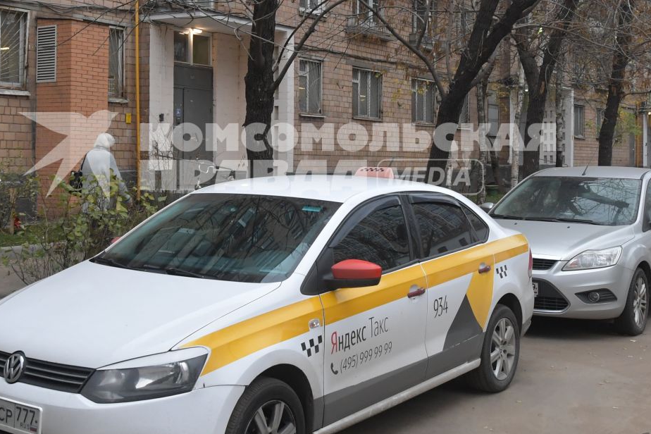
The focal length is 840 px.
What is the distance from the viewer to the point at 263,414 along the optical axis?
418 centimetres

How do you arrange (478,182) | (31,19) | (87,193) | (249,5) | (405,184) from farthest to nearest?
1. (478,182)
2. (31,19)
3. (249,5)
4. (87,193)
5. (405,184)

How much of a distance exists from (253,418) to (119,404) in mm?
707

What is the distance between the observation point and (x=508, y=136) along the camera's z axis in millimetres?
28394

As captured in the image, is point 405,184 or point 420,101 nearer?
point 405,184

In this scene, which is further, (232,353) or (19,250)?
(19,250)

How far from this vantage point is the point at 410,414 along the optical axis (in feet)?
19.1

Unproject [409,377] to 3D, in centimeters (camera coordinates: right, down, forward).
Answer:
(51, 98, 527)

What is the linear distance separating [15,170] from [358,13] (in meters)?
6.44

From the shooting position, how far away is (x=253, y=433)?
13.6ft

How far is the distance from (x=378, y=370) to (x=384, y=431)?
669mm

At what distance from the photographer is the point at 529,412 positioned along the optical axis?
595 cm

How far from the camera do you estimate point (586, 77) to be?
64.2 feet

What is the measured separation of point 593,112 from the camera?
3577 cm

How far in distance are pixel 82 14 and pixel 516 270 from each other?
11641 mm

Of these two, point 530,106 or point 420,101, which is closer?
point 530,106

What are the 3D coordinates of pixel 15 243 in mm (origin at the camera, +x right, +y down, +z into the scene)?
(-4213, 357, 11270)

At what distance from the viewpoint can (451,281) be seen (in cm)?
563

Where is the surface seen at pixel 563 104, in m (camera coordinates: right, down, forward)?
(8.36, -3.99, 29.81)

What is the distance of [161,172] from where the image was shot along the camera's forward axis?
17441 mm

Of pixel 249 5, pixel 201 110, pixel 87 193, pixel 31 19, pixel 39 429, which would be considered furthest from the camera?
pixel 201 110

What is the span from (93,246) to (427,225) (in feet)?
10.9

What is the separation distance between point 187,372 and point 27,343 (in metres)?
0.81
